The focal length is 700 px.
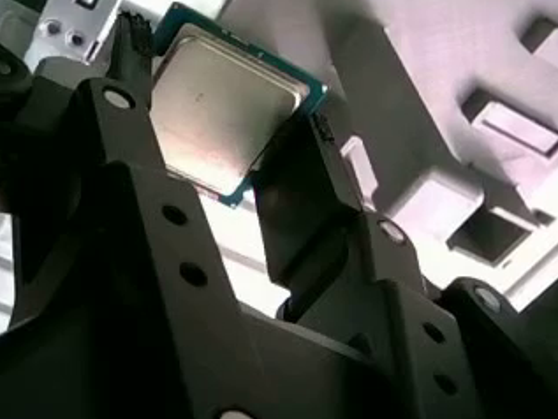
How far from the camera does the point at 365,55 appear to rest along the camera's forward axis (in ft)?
1.15

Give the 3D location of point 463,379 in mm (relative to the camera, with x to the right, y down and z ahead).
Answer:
(23, 21, 95)

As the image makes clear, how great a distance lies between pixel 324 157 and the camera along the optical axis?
0.14 meters

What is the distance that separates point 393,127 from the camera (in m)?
0.29

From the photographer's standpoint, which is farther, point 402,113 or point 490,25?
point 490,25

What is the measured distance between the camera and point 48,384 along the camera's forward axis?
6.7cm

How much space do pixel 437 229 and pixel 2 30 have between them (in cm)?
16.6

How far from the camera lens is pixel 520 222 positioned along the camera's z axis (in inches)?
15.91

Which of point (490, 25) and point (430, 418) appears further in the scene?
point (490, 25)

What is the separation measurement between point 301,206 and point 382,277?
3.1 centimetres

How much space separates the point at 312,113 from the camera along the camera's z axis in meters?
0.15

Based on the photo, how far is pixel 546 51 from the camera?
37.2 cm

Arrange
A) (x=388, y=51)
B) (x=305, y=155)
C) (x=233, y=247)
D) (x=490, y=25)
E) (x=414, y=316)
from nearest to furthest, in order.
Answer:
1. (x=414, y=316)
2. (x=305, y=155)
3. (x=388, y=51)
4. (x=490, y=25)
5. (x=233, y=247)

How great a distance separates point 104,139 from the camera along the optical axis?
9.5 cm

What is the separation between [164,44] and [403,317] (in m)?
0.07

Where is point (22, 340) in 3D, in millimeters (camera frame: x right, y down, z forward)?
(-27, 14, 70)

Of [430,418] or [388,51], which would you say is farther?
[388,51]

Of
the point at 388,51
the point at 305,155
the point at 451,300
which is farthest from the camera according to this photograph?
the point at 388,51

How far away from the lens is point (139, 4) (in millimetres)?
347

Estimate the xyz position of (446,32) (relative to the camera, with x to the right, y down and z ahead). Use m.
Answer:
(0.085, -0.092, 0.370)

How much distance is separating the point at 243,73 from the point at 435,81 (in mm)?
267
